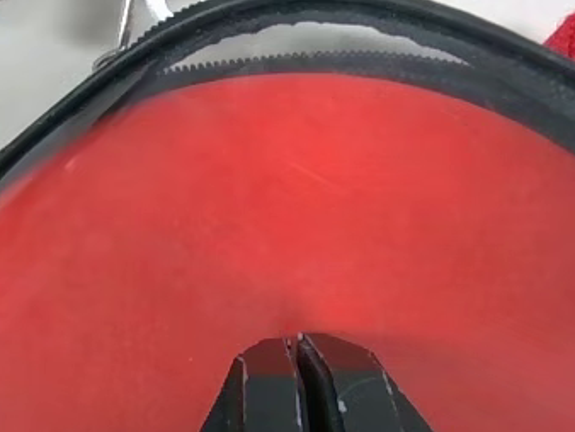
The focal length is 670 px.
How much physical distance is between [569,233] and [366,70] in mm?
45

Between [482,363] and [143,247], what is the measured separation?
5.7cm

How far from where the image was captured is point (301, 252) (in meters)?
0.113

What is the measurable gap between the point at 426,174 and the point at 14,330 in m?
0.074

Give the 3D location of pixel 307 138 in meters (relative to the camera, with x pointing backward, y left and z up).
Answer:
(-0.120, -0.003, 0.013)

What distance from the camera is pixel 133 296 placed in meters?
0.108

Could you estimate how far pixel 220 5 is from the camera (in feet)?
0.401

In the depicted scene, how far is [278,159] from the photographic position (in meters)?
0.118

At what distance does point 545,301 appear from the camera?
0.358ft

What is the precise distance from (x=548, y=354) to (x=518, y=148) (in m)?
0.036

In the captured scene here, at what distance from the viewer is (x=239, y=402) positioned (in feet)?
0.243

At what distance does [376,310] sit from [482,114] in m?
0.041

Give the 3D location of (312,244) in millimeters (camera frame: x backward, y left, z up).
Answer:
(-113, -4, -5)

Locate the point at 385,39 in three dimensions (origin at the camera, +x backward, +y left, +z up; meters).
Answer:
(-0.128, -0.017, 0.031)

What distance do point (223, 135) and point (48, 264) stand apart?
37mm

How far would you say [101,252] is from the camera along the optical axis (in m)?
0.110

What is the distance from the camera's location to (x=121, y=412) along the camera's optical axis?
10.0 centimetres

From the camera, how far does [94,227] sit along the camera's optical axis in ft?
0.365
